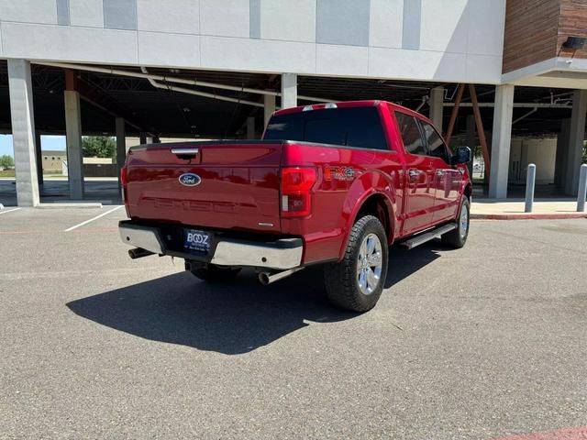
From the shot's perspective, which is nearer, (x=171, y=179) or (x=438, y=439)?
(x=438, y=439)

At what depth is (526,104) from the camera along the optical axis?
75.7 ft

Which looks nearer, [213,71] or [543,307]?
[543,307]

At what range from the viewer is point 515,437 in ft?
7.72

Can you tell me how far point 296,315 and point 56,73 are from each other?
64.1ft

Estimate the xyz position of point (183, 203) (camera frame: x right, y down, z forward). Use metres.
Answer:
(-0.99, -0.15, 3.95)

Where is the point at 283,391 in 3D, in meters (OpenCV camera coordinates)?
(-0.06, 1.12, 2.82)

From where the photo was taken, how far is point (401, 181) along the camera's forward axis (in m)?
4.79

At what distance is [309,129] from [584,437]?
159 inches

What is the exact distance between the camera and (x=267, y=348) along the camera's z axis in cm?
347

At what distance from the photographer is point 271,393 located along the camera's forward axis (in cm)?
280

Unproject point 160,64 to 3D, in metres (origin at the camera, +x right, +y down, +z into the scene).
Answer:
(-4.23, -4.96, 13.87)

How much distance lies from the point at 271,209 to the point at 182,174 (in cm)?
99

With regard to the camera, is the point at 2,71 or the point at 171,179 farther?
the point at 2,71

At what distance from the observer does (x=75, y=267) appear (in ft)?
20.1

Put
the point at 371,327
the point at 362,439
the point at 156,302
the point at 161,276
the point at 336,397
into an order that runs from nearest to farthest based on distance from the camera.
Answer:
the point at 362,439 < the point at 336,397 < the point at 371,327 < the point at 156,302 < the point at 161,276

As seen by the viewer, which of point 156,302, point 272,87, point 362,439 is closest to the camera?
point 362,439

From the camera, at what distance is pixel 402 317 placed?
4164mm

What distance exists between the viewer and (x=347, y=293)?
401 cm

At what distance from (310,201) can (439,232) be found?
3.26 metres

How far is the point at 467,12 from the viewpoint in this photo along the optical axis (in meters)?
15.5

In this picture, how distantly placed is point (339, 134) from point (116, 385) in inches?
140

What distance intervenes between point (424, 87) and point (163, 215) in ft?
60.4
